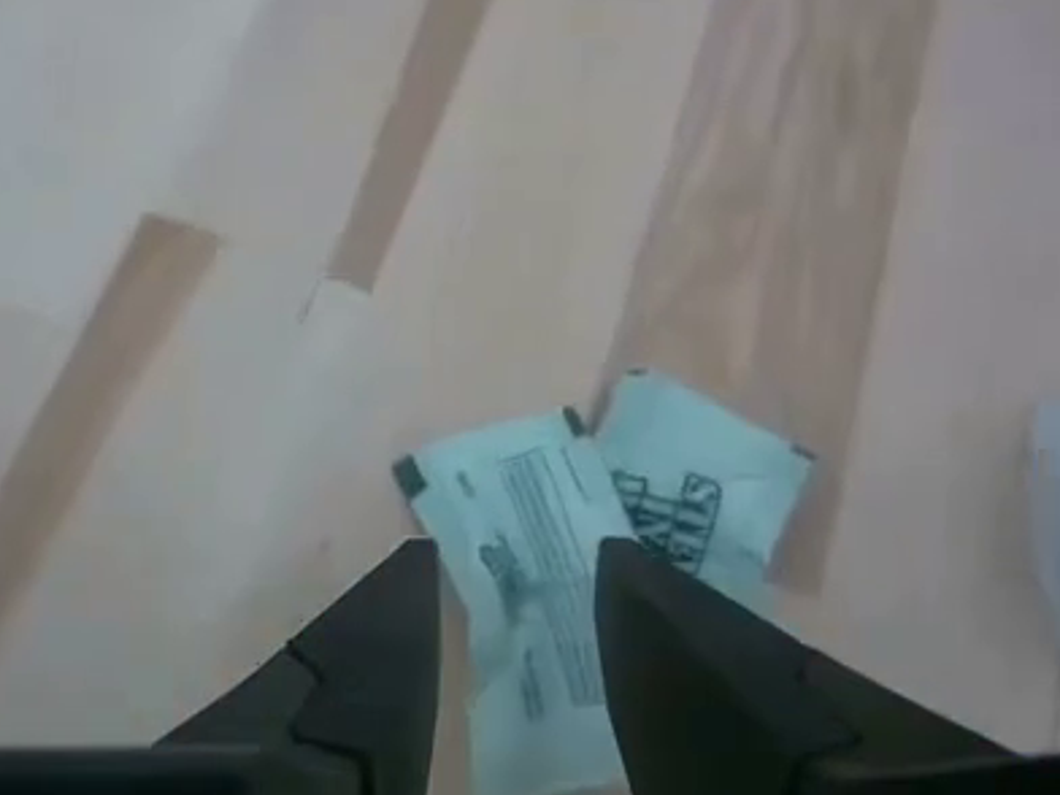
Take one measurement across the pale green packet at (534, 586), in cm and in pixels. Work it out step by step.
True span ≈ 6.0 cm
Edge pixels: (494, 425), (584, 787)
Span in the image = √((584 − 494)² + (787 − 425)²) = 373 px
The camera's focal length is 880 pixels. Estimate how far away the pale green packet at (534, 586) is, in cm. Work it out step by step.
Distance = focal length × true span / span in the image = 880 × 6.0 / 373 = 14.2 cm
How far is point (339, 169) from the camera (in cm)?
17.0
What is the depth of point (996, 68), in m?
0.189
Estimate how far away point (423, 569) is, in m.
0.095
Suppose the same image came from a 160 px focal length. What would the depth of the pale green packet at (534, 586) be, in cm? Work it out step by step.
Distance = focal length × true span / span in the image = 160 × 6.0 / 373 = 2.6 cm
